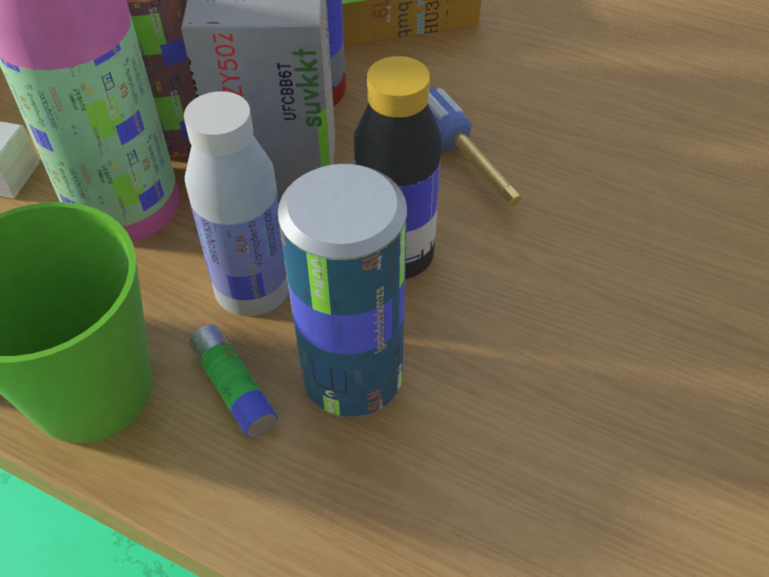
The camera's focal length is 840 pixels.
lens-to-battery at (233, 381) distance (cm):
43
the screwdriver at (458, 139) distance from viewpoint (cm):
54
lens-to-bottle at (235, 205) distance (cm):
40
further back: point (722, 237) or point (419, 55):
point (419, 55)
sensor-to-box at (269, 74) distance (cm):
45
